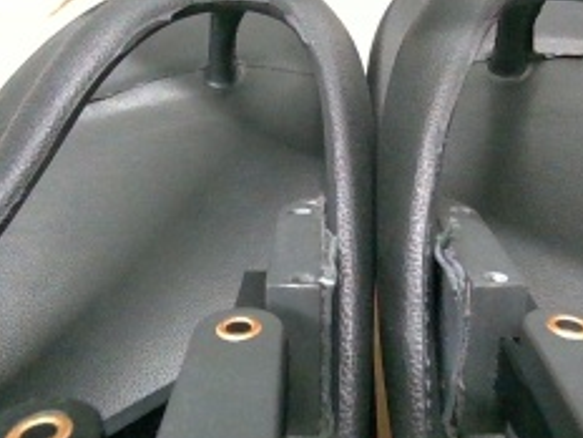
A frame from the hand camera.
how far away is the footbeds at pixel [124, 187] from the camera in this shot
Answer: 168 millimeters
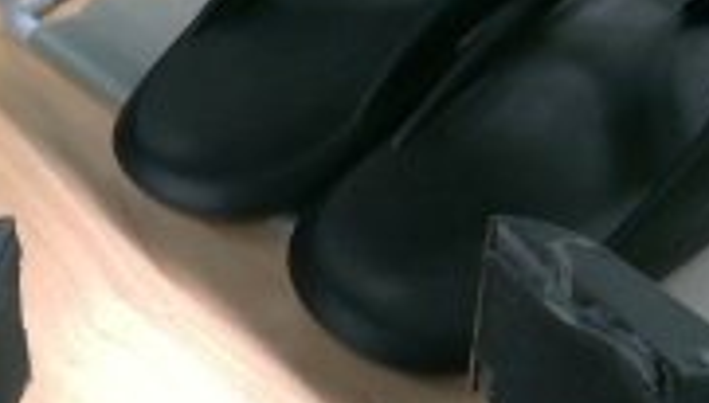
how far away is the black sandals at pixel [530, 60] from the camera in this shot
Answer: 342 millimeters
